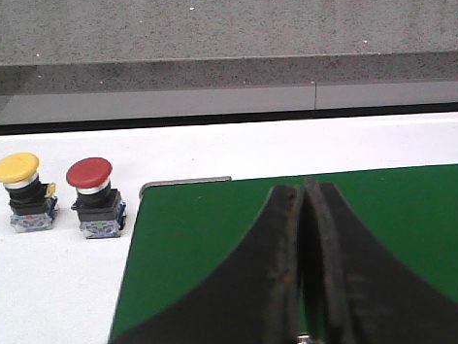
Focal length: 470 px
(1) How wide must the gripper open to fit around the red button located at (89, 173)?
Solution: I'd say 1.5 in.
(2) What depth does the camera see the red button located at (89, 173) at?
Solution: Estimated at 16.9 in.
